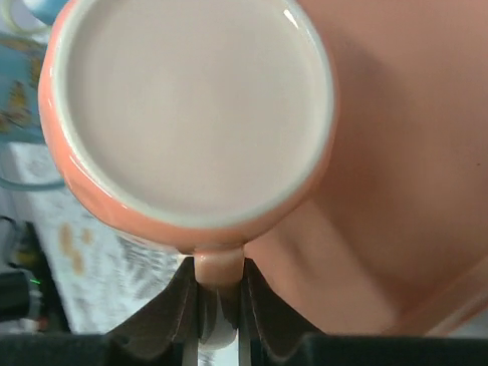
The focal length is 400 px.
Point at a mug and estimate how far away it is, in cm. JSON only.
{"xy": [188, 112], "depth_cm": 10.0}
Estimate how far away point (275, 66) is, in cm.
10.5
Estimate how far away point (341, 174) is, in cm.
18.9
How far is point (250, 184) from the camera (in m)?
0.101
